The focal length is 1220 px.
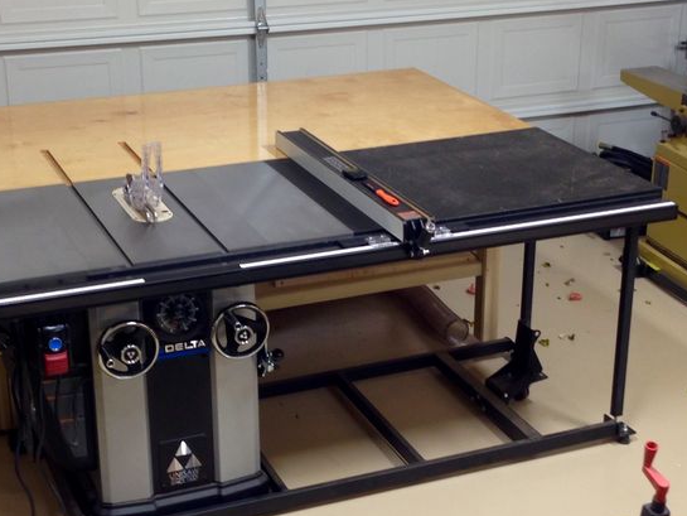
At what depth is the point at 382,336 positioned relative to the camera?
174 inches

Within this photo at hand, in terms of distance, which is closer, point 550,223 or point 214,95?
point 550,223

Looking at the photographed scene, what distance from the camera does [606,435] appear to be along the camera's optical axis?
3675mm

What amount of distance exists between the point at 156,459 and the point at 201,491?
0.56ft

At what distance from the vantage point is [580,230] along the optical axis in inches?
128

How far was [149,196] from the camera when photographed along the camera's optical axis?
313cm

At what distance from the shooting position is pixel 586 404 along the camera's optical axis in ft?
12.9

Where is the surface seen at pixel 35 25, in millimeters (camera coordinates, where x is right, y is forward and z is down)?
(-1167, 4660, -880)

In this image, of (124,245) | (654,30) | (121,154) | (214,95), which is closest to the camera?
(124,245)

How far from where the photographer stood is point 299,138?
12.1ft

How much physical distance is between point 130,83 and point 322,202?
1.82m

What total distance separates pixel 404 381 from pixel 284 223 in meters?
1.10

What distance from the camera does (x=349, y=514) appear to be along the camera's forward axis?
3.31 m

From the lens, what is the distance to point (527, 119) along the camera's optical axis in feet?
18.3

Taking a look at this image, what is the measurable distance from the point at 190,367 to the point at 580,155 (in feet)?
4.46

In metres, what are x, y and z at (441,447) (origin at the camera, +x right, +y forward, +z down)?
(0.29, 3.66, 0.57)

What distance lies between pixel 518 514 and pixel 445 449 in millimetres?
393

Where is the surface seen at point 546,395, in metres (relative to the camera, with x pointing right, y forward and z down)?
(0.66, 3.98, 0.45)

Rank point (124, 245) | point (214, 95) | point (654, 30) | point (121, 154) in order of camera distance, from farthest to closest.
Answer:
1. point (654, 30)
2. point (214, 95)
3. point (121, 154)
4. point (124, 245)

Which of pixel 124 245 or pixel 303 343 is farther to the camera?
pixel 303 343

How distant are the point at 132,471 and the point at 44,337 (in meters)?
0.48

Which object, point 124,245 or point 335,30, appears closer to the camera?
point 124,245

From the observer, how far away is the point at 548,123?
565cm
